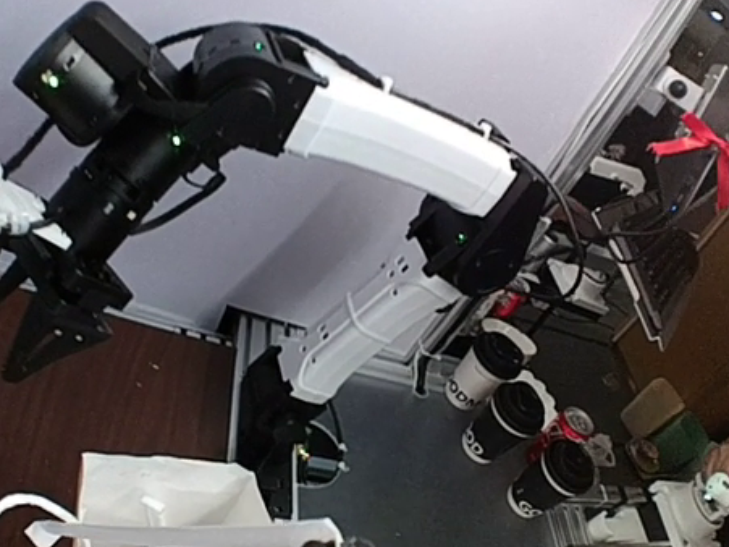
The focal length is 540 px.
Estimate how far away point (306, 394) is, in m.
0.539
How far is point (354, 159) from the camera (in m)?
0.348
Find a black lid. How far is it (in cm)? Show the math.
Position in the image: (501, 356)
Edge pixels: (479, 335), (518, 374)
Size in pixels = √((518 - 479)² + (374 - 335)²) = 55 px
True size ≈ 8.5 cm
Distance from the camera = focal length · true size / size in pixels = 540 · 8.5 / 55 = 83.5 cm
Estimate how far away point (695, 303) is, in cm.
241.7
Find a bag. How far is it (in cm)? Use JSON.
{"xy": [139, 497], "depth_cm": 32.7}
